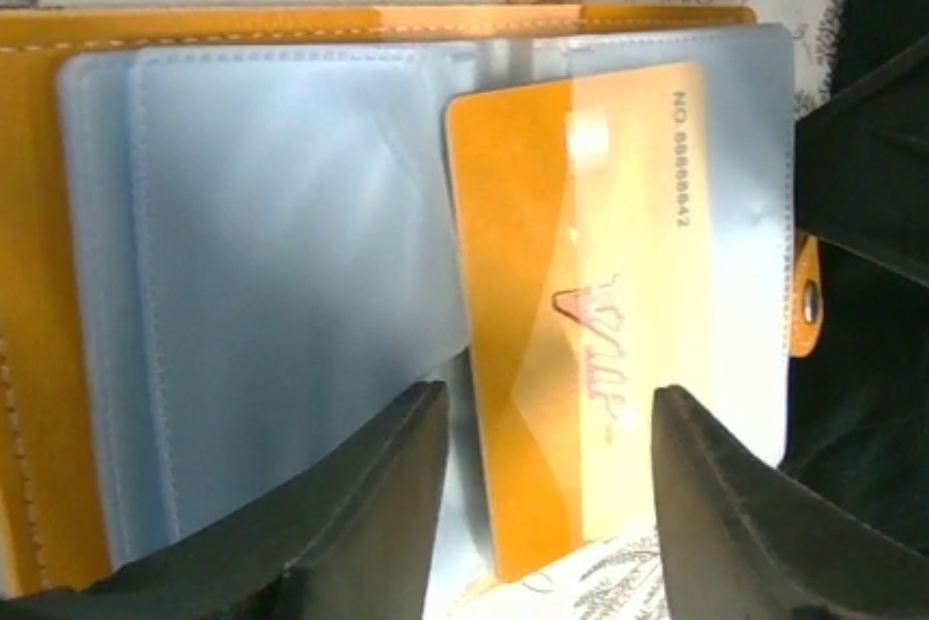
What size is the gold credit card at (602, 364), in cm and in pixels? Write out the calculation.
Actual span ≈ 8.3 cm
Edge pixels: (573, 81), (620, 530)
Apparent span = √((620 − 573)² + (530 − 81)²) = 451 px
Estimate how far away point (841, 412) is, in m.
0.227
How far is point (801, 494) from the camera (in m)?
0.098
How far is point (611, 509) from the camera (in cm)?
17.1
